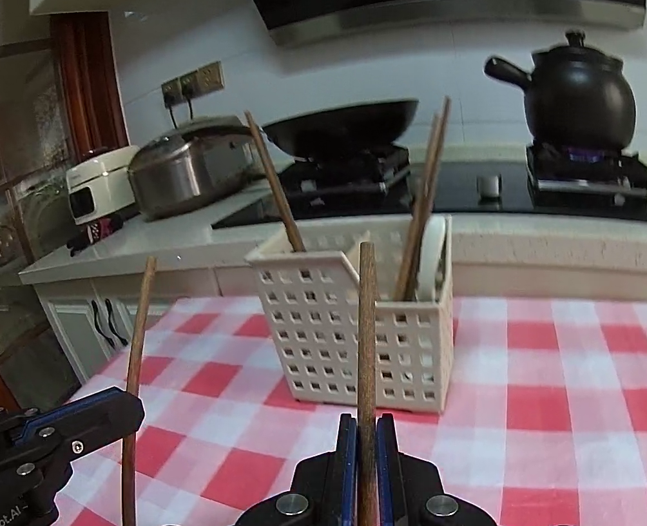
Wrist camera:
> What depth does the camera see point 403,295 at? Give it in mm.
roughly 318 millimeters
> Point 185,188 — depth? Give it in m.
roughly 0.893 meters
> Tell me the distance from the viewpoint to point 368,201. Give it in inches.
roughly 24.7 inches
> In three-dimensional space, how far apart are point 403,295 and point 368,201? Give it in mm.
roughly 334 millimeters
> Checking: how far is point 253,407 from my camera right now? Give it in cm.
roughly 36.4 centimeters
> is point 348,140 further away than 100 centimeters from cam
no
